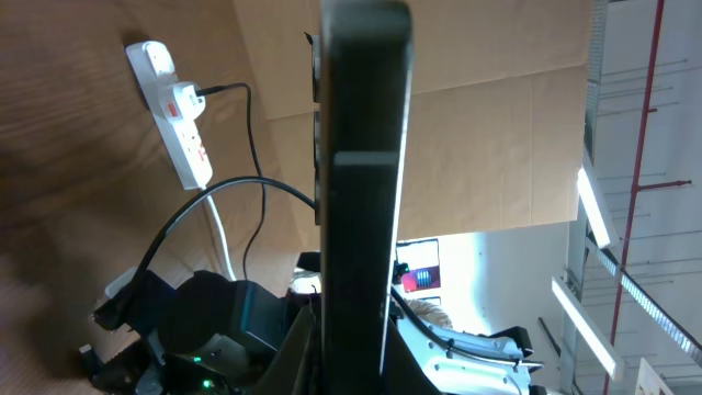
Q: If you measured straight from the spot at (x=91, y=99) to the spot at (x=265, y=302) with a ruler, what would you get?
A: 32.2 cm.
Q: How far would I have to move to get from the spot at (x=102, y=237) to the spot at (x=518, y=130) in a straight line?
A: 87.3 cm.
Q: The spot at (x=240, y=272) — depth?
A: 67.1 cm.
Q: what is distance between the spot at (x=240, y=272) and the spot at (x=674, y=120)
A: 379.0 cm.
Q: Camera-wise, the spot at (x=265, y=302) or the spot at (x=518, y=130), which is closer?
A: The spot at (x=265, y=302).
